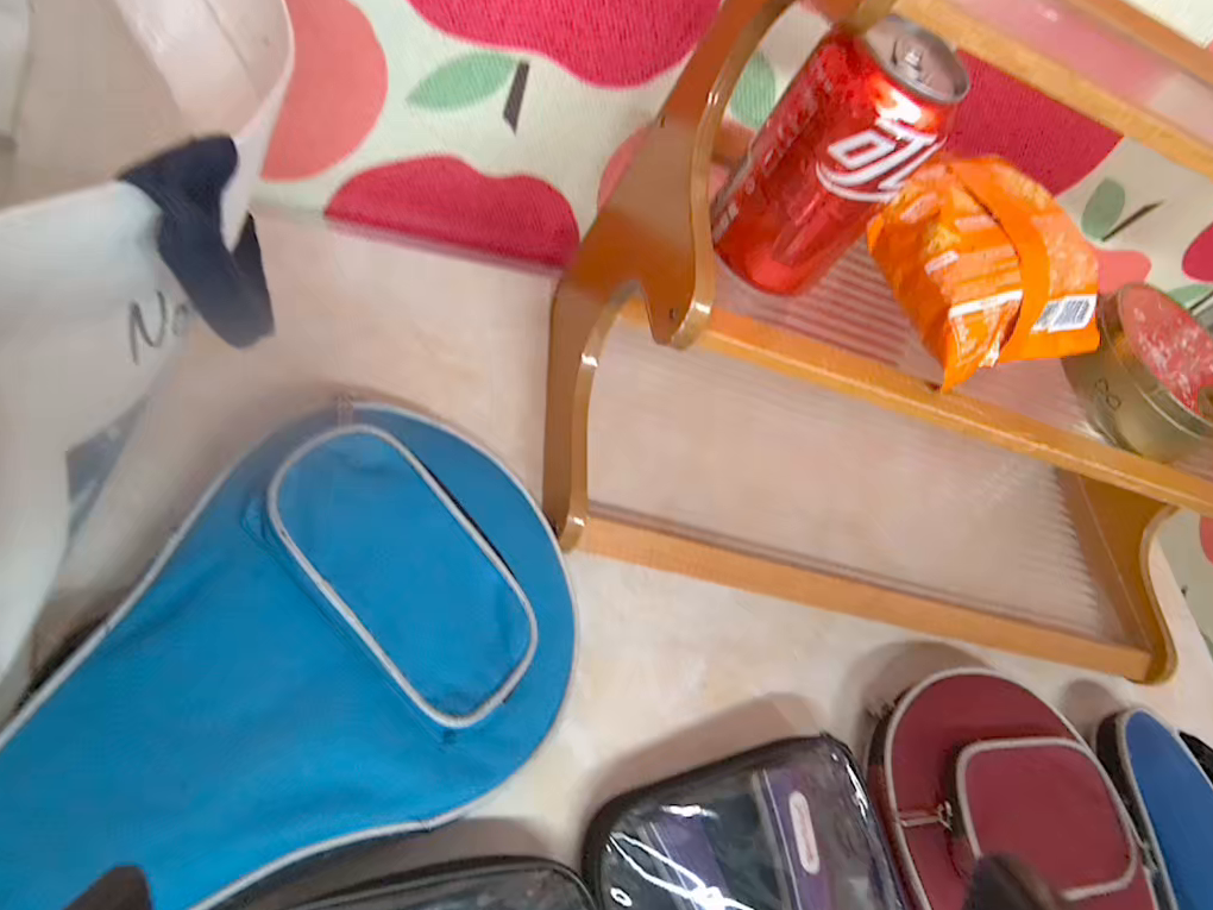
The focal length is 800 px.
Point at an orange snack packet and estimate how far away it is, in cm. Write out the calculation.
Location: (986, 259)
Opposite edges: (909, 313), (1073, 223)
Size in pixels = sqrt((1073 - 909)**2 + (313 - 223)**2) = 187 px
Real size ~ 10.2 cm
Depth = focal length * real size / size in pixels = 800 * 10.2 / 187 = 43.6 cm
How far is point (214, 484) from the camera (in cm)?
37.4
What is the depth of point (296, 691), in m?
0.33
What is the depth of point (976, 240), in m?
0.41
